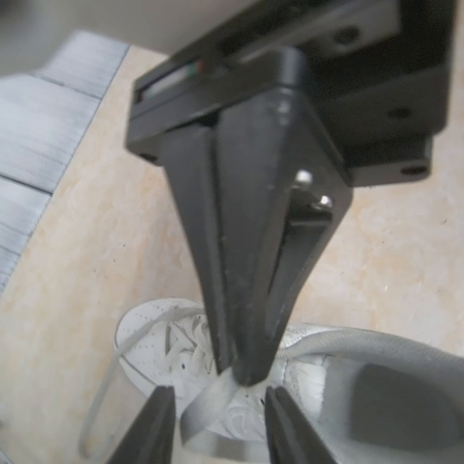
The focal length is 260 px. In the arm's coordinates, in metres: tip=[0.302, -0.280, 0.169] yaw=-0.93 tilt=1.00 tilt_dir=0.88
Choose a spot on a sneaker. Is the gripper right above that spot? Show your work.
Sneaker: at (170, 358)
Where the gripper would land: (275, 393)
Offset right in the picture ~ -0.067 m
Offset up in the picture ~ 0.022 m
Picture right, in the arm's axes = (cos(yaw), sin(yaw)) = (cos(-0.93), sin(-0.93)) = (0.598, -0.802)
Picture up, in the arm's axes = (-sin(yaw), cos(yaw)) = (0.802, 0.598)
Move = offset right * picture right + offset up * picture up = -0.067 * (0.598, -0.802) + 0.022 * (0.802, 0.598) = (-0.022, 0.067) m
Target = tip + move = (0.302, -0.280) + (-0.022, 0.067) = (0.280, -0.213) m
Length of the move = sqrt((-0.022)**2 + 0.067**2) = 0.071 m
Lined up (within 0.02 m)? 0.071 >= 0.02, so no
